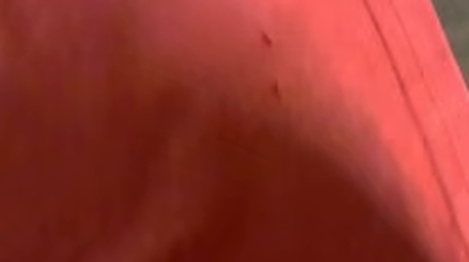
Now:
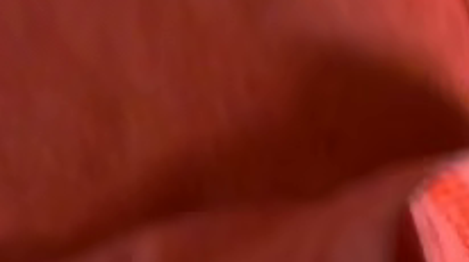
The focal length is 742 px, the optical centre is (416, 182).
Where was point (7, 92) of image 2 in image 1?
[57, 51]
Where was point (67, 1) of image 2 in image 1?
out of view
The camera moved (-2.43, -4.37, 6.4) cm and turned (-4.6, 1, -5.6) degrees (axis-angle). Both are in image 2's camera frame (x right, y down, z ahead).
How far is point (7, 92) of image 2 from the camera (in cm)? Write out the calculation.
Same point in image 1: (57, 51)
Lens distortion: small
With the camera's turn undone = (57, 51) rotated by (4.6, -1, 5.6) degrees = (52, -49)
Disparity in y = -49 - 92 = -141 px
Pixels from centre = -49 - 182 = -231 px
Depth = (focal length * move down - pixels from centre * move ahead) / disparity = (742 * (-4.37) - (-231) * 6.4) / (-141) = (-3242.54 - (-1478.4)) / (-141) = -1764.14 / (-141) = 12.5 cm
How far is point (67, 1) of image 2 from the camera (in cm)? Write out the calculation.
Same point in image 1: out of view, so can't triangulate
Depth by eye ≈ 11.8 cm
